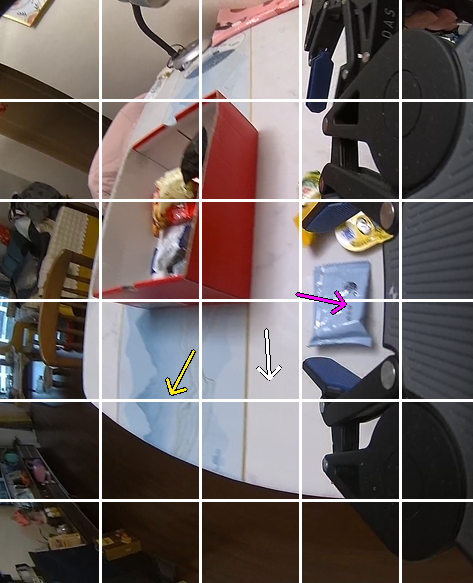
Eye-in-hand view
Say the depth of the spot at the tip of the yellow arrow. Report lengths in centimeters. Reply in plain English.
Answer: Close to 37.0 cm.
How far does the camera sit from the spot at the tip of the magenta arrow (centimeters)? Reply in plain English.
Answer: The spot at the tip of the magenta arrow sits about 23.9 cm away.
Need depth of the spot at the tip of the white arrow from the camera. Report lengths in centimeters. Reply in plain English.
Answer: About 28.8 cm from the camera.
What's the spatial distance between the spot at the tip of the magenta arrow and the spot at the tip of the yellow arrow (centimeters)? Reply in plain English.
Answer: Estimated: 27.2 cm.
